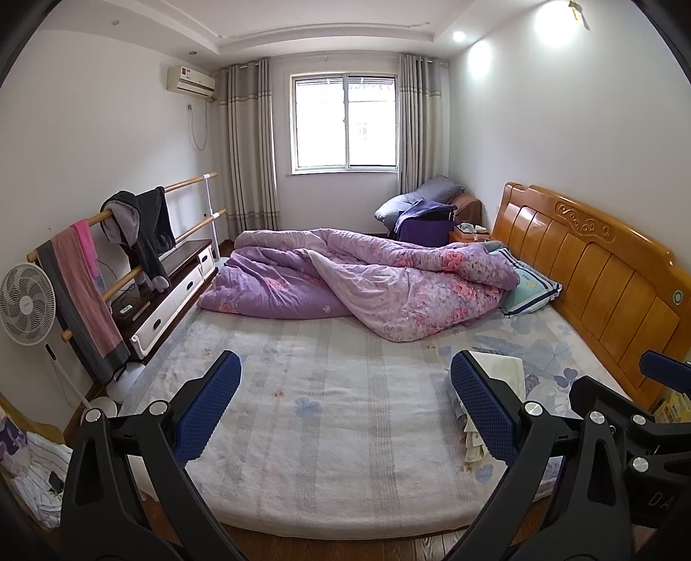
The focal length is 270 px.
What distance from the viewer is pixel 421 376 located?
35.53 inches

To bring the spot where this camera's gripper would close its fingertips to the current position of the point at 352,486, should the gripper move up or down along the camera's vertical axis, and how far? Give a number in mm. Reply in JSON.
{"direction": "down", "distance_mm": 519}

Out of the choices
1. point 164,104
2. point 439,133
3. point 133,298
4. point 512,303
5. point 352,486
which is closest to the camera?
point 352,486

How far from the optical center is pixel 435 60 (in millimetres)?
2493

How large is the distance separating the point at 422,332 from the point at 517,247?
1.119m

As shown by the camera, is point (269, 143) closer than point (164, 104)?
No

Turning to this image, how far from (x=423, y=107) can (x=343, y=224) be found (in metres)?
1.933

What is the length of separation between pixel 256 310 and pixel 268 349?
0.252 meters

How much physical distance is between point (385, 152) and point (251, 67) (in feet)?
7.212

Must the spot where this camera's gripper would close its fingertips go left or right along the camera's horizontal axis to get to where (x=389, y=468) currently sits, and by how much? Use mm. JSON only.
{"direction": "right", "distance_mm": 122}

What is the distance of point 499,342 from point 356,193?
2.811 meters

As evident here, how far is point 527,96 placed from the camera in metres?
1.273

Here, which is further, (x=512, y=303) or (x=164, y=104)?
(x=164, y=104)

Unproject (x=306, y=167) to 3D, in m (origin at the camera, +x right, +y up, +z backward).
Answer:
(-0.532, 1.515, -3.358)

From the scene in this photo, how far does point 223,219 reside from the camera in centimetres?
333.6

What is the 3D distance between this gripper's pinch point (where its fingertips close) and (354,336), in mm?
1010

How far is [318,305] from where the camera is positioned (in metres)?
1.224

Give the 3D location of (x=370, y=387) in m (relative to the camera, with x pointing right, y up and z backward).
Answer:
(0.085, -0.382, -0.873)

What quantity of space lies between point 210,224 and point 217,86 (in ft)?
6.535

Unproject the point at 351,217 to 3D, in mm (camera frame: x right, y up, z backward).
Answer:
(71, 825, -3504)

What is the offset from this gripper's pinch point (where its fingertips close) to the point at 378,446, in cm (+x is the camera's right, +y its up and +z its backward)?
(9.4, -45.8, -53.2)

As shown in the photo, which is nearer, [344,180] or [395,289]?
[395,289]

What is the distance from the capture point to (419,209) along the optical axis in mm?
2490

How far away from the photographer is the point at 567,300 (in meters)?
1.068

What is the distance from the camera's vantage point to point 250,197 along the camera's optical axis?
330.6 centimetres

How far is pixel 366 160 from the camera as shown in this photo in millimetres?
3296

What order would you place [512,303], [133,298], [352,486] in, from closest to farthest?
[352,486]
[512,303]
[133,298]
